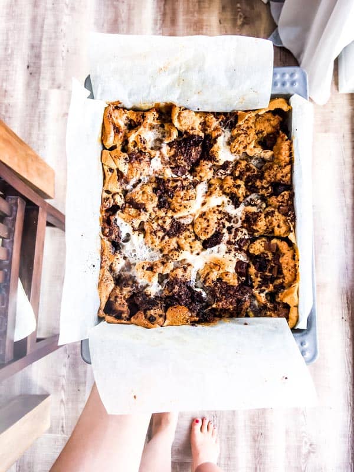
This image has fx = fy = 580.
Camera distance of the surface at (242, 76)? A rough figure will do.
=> 26in
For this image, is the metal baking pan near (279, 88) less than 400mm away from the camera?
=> no
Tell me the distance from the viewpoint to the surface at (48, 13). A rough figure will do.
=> 36in
